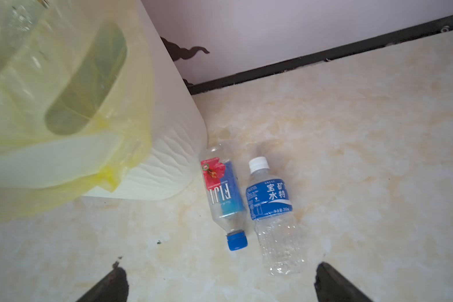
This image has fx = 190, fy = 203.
Question: Turn the image a quarter turn anticlockwise: which of the blue cap at [237, 240] or the white cap at [259, 164] is then nearer the left-hand edge?
Answer: the white cap

Question: If a horizontal line swept up the image from its bottom edge, which would it touch first, the blue cap at [237, 240] or the white cap at [259, 164]?
Answer: the blue cap

